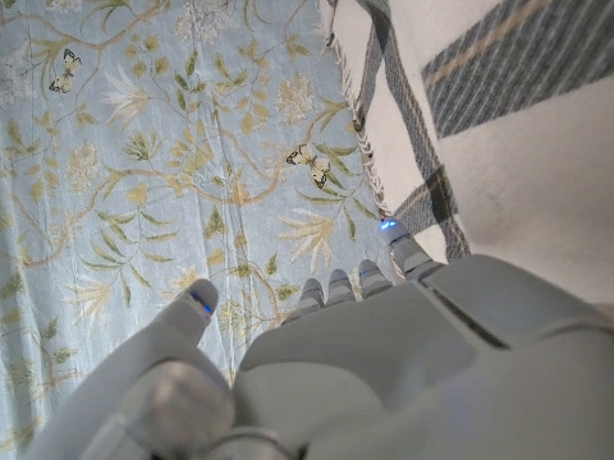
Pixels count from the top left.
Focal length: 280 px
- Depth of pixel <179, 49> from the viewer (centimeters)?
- It's 56.4 cm away.
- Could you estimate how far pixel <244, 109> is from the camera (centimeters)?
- 54.6 cm, roughly.
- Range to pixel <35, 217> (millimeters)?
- Roughly 547 mm.
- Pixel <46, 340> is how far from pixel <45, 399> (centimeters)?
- 9.8 cm
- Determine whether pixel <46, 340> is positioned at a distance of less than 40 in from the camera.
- yes
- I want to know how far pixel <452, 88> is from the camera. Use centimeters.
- 14.9 cm or so.
